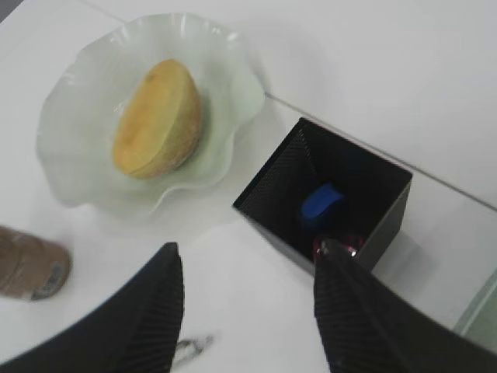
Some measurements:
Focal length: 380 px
In gripper coordinates, the offset from the fingertips to the brown coffee is 17.3 centimeters to the left, 12.8 centimeters down and 15.8 centimeters forward.
The gap from the gripper tips to the golden-brown bread is around 22.9 centimeters.
Right now, the pale green plate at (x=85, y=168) is 29.5 centimeters from the gripper tips.
